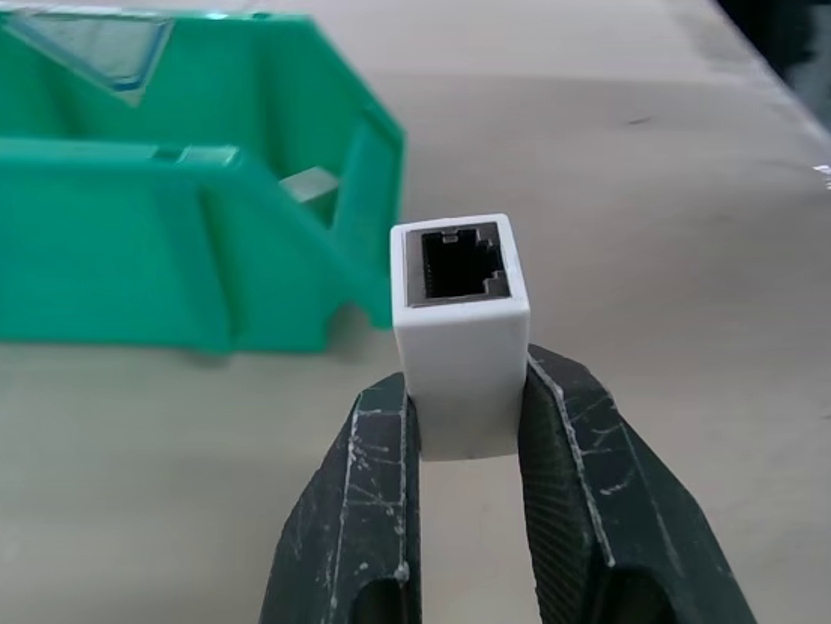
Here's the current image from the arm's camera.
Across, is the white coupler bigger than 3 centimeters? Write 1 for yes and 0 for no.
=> 0
